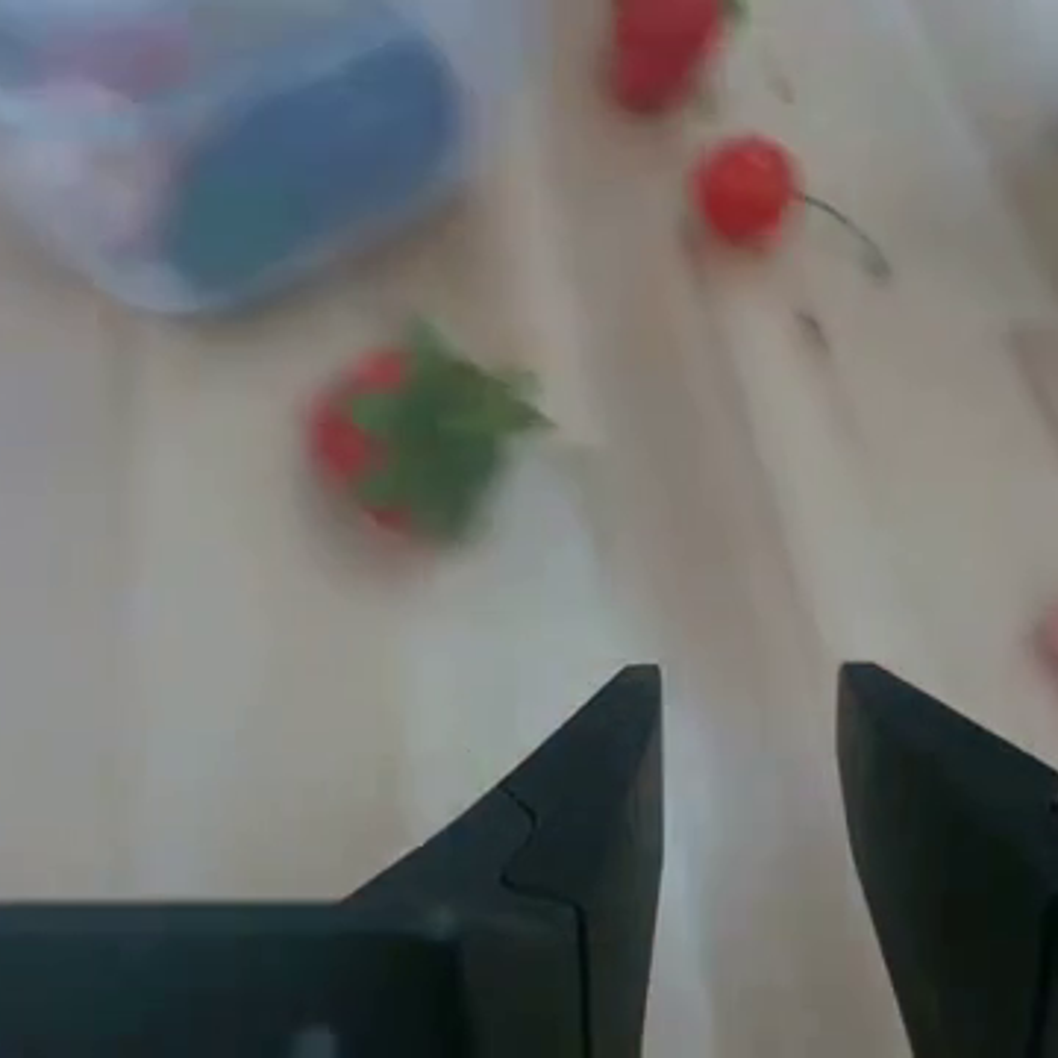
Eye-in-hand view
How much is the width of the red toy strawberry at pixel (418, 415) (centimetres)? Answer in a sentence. Side to side, the width of the red toy strawberry at pixel (418, 415) is about 3 centimeters.
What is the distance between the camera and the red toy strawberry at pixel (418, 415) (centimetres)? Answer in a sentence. The red toy strawberry at pixel (418, 415) appears at a camera distance of 16 centimeters.
